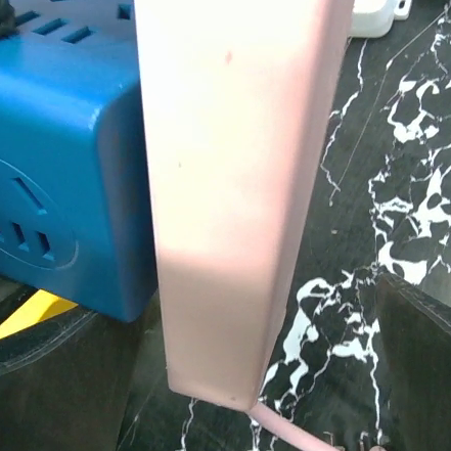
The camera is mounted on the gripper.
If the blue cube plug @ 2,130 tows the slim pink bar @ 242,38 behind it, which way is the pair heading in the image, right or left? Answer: left
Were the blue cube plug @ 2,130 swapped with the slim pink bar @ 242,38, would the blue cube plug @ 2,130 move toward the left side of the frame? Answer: no
